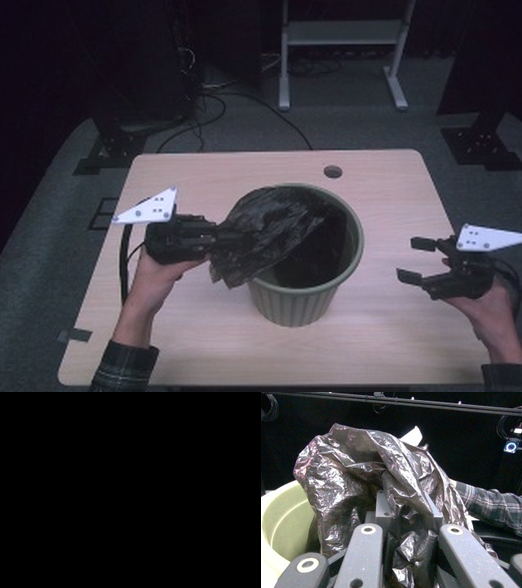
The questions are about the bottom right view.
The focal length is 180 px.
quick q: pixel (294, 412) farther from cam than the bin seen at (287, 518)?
Yes.
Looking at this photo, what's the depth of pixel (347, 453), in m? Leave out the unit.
0.131
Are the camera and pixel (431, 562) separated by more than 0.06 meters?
Yes.
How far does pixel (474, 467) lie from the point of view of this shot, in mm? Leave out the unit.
1339
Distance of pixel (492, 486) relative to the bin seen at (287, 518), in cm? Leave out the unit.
147.3
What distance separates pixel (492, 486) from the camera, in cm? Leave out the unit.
137.5
